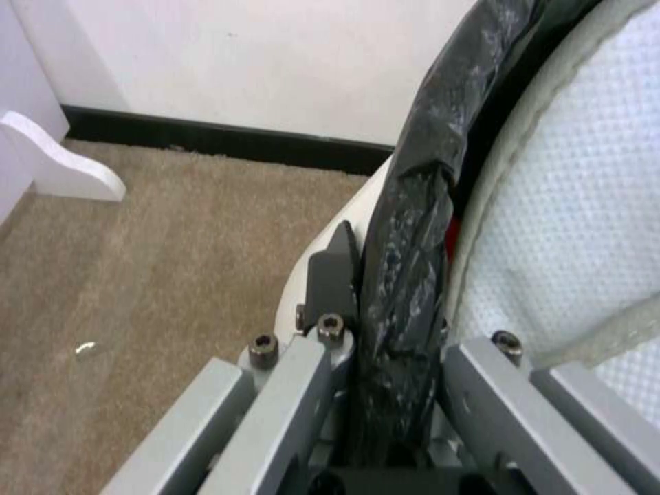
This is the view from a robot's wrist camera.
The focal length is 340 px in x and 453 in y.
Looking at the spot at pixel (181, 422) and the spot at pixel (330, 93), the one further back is the spot at pixel (330, 93).
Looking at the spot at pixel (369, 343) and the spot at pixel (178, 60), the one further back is the spot at pixel (178, 60).
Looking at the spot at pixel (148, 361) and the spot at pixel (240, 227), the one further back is the spot at pixel (240, 227).
